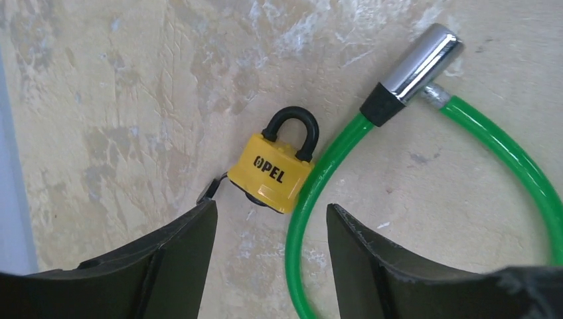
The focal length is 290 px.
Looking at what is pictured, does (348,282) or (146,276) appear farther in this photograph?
(348,282)

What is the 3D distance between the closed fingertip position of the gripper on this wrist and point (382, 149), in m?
0.086

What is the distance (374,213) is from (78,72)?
24.8 cm

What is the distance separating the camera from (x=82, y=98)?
225 mm

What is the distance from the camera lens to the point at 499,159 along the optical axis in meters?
0.170

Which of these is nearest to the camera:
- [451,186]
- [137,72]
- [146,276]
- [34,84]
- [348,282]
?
[146,276]

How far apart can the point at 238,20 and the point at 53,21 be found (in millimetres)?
146

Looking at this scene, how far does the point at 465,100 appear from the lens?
16.5 cm

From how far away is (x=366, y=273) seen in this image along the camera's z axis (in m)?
0.077

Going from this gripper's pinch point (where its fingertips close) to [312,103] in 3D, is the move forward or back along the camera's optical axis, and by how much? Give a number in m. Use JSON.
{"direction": "forward", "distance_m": 0.037}

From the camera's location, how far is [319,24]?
170 millimetres

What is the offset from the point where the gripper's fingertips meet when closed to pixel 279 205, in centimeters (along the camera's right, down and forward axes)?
(0.4, 0.3, 3.1)

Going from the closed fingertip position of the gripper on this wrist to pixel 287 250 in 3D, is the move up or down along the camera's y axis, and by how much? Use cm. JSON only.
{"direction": "down", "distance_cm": 4.3}

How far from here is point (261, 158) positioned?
0.178 meters

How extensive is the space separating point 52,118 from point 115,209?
0.092 metres

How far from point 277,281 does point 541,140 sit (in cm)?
20.5

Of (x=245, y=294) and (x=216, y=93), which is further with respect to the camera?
(x=245, y=294)

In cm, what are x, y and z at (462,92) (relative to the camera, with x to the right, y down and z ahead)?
(10.2, -4.0, 16.4)

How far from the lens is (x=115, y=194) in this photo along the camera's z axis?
0.817ft

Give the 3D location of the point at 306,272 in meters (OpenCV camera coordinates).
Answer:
(0.016, 0.088, 0.228)

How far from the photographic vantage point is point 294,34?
17.5 centimetres

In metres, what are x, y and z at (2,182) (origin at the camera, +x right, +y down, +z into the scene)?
(-0.283, 0.020, 0.283)

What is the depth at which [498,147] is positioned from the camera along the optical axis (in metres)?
0.156

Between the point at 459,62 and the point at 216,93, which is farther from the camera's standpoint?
the point at 216,93

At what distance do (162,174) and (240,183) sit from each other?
0.282 ft

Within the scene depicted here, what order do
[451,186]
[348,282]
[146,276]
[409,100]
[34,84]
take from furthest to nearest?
[34,84] > [451,186] > [409,100] > [348,282] > [146,276]

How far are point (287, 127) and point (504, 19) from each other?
0.437ft
